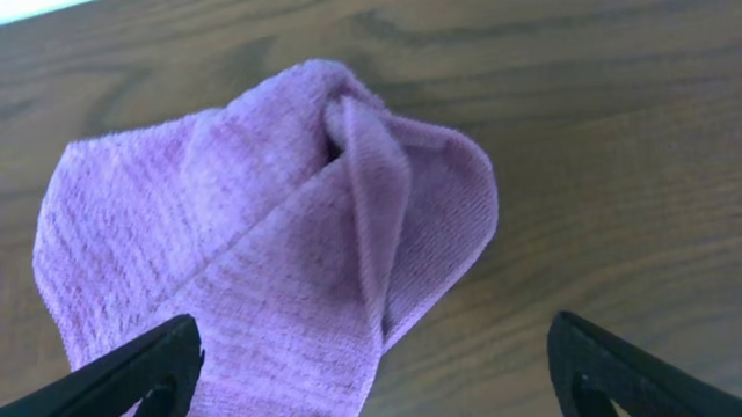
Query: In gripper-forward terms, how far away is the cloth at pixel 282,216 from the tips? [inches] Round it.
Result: ~2 inches.
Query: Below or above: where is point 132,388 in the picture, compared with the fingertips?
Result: Below.
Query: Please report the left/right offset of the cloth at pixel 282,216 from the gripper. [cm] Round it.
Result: Left by 3 centimetres.
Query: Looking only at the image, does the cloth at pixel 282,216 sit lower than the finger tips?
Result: No.
